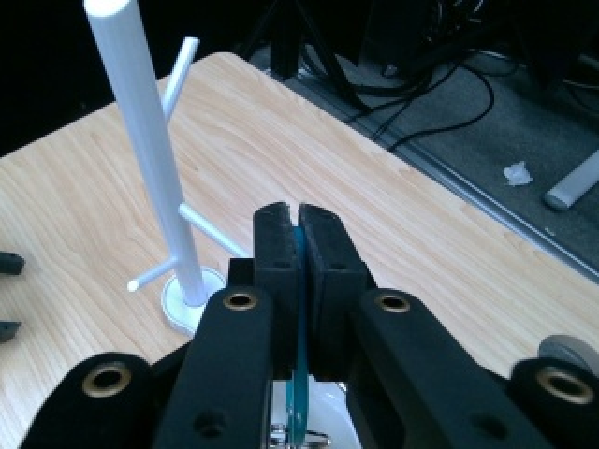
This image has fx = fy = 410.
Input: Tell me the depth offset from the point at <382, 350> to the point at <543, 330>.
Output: 290 mm
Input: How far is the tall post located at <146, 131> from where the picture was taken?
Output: 184 mm
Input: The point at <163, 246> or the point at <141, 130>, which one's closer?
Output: the point at <141, 130>
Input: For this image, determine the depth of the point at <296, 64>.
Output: 1612 mm
